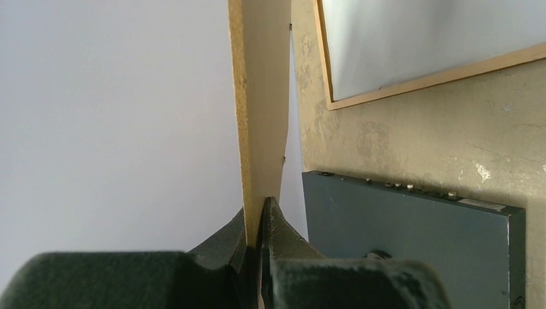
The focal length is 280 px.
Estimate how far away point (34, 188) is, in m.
0.543
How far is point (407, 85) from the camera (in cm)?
45.0
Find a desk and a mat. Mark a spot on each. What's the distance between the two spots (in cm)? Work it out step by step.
Desk: at (418, 141), depth: about 45.0 cm
Mat: at (412, 238), depth: about 43.8 cm
Gap in the image plane: about 15.5 cm
Depth gap = 45.0 - 43.8 = 1.2 cm
Straight-line distance = sqrt(gap in the image plane^2 + depth gap^2) = sqrt(15.5^2 + 1.2^2) = 15.5 cm
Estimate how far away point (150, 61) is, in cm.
60.7
